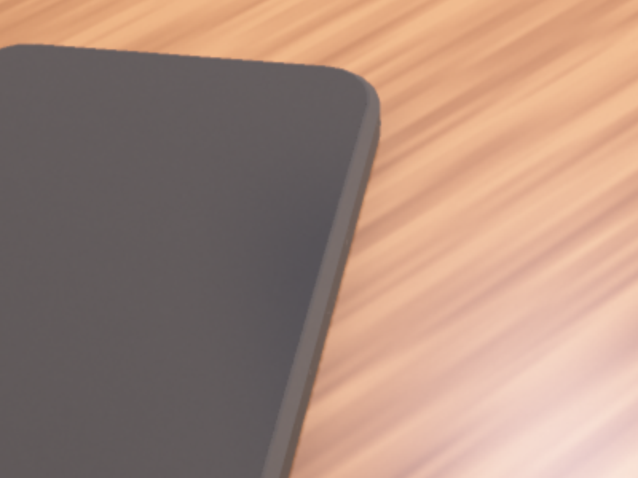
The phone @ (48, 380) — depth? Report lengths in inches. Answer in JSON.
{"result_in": 7.2}
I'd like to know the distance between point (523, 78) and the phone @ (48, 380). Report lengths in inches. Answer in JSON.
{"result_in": 3.9}
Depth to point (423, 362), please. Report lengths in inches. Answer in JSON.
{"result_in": 7.5}
